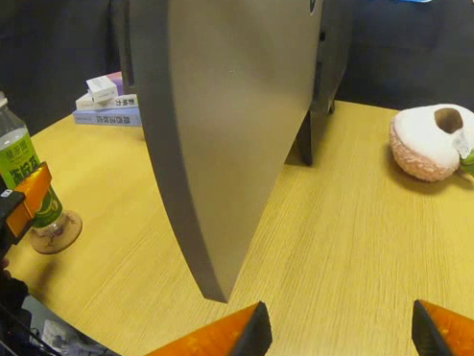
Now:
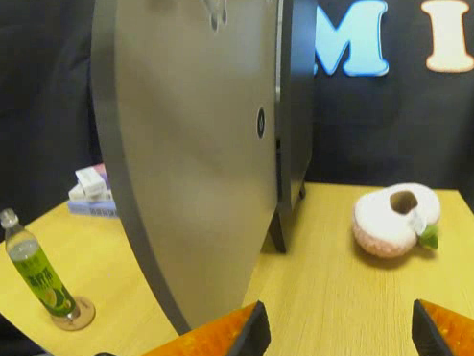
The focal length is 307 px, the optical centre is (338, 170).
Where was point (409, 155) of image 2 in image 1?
[446, 86]
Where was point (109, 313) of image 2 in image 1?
[97, 228]
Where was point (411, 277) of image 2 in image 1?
[449, 207]
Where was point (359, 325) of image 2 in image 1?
[394, 253]
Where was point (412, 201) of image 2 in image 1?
[457, 121]
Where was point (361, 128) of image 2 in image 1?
[399, 53]
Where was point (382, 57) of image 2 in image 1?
out of view
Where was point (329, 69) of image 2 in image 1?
out of view
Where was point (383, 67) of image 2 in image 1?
out of view
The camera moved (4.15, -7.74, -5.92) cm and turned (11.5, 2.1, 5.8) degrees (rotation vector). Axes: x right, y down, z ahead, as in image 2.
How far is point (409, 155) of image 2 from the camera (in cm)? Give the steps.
In image 1: (446, 86)
Lens distortion: too large to triangulate
Depth by eye ≈ 94.3 cm
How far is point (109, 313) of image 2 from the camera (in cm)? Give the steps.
In image 1: (97, 228)
Lens distortion: too large to triangulate
Depth by eye ≈ 33.5 cm
